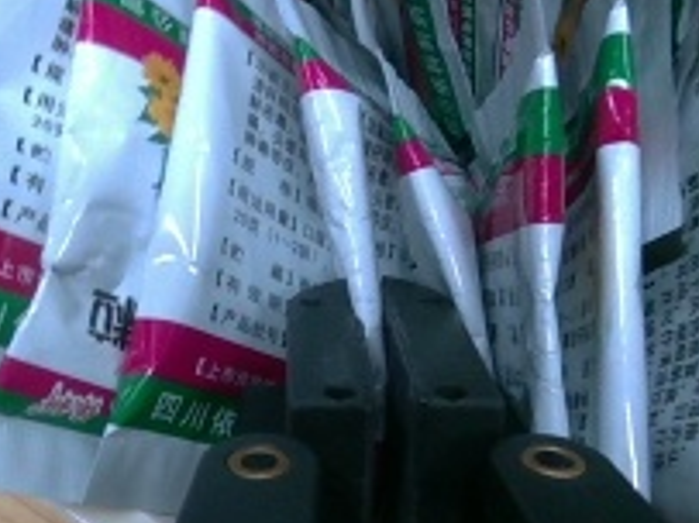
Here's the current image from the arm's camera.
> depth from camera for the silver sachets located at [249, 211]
3.7 in.
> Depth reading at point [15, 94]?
3.6 in.
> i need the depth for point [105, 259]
3.5 in.
